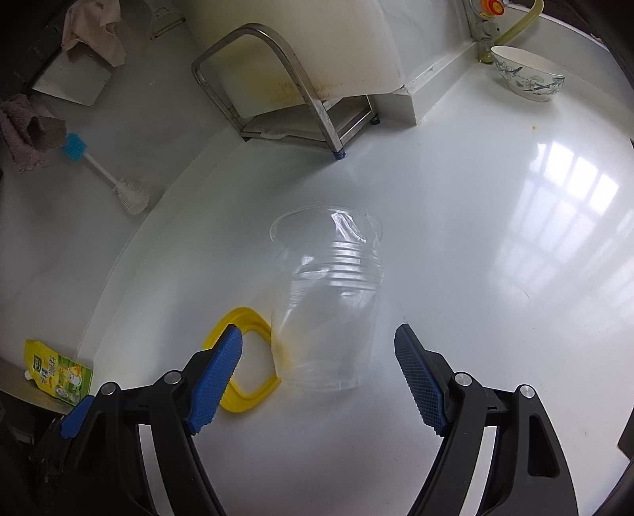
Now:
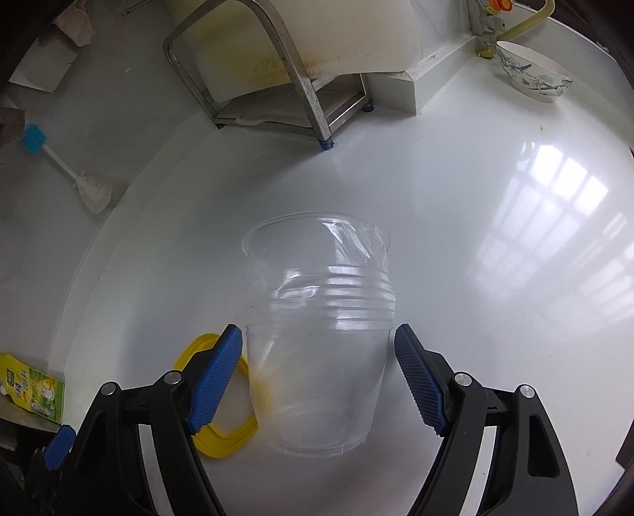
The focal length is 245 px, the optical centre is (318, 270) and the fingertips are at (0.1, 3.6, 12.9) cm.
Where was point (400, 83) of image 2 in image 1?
[399, 98]
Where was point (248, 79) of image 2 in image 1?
[269, 99]
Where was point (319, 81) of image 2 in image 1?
[329, 102]
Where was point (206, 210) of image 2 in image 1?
[237, 211]
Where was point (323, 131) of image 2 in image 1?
[335, 144]
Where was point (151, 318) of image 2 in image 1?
[186, 303]
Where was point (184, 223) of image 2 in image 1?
[218, 223]
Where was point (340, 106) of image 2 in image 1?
[350, 120]
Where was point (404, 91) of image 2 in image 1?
[404, 104]
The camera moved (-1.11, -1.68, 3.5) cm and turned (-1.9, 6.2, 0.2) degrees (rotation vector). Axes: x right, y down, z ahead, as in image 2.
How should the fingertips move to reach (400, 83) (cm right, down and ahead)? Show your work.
Same point in image 1: (399, 98)
Lens distortion: large, but it mostly cancels out here
Without the rotation = (399, 98) rotated by (1.9, -6.2, -0.2) degrees = (371, 91)
Disparity in x = 371 − 400 = -29 px
Pixels from centre = 371 − 318 = 53 px
Depth = (focal length × move right − pixels from centre × move ahead) ÷ disparity = (245 × (-1.11) − 53 × 3.5) ÷ (-29) = (-271.95 − 185.5) ÷ (-29) = -457.45 ÷ (-29) = 15.8 cm
Right of the camera ≈ 7.1 cm
Down from the camera ≈ -16.4 cm
From the fingertips = (right, down, depth) − fingertips = (7.1, -16.4, 15.8) − (0.1, 3.6, 12.9) = (7.0, -20.0, 2.9) cm
Would closing now pinch that exact spot? no
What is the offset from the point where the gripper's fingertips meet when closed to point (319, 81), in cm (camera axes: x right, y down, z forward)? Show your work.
Same point in image 1: (329, 102)
Lens distortion: too large to triangulate
Estimated depth ≈ 14.5 cm
Right of the camera ≈ 0.1 cm
Down from the camera ≈ -14.4 cm
From the fingertips = (right, down, depth) − fingertips = (0.1, -14.4, 14.5) − (0.1, 3.6, 12.9) = (0.0, -18.0, 1.6) cm
Would closing now pinch that exact spot? no
